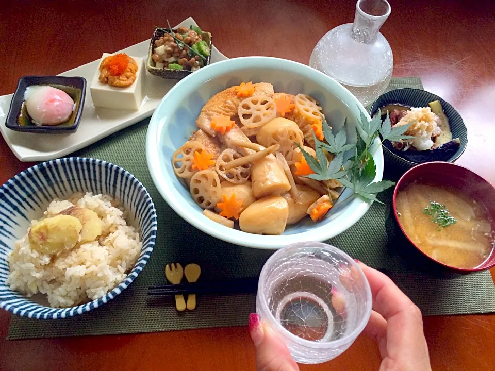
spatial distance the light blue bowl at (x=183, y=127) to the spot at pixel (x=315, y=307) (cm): 21.7
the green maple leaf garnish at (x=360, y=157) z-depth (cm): 44.7
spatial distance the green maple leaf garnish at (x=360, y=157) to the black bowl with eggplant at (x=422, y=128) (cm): 9.2
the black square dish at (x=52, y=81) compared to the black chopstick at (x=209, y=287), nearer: black chopstick
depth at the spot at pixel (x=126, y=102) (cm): 54.7
